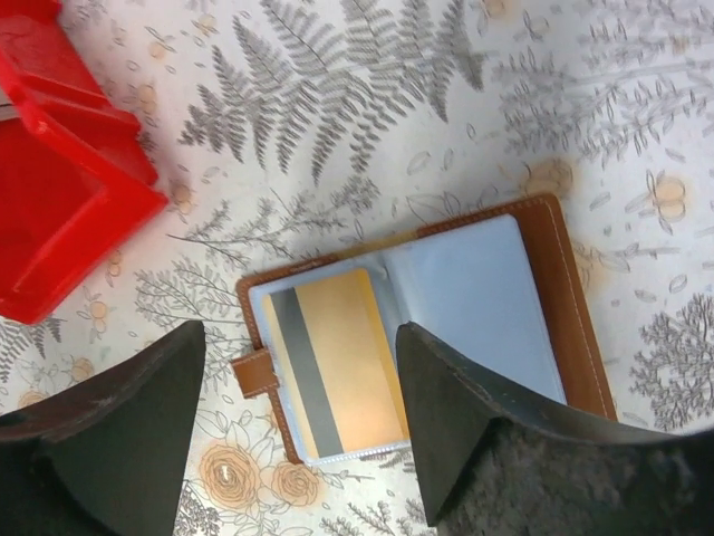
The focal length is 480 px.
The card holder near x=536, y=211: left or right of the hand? Right.
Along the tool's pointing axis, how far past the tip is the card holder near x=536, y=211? 7.0 centimetres.
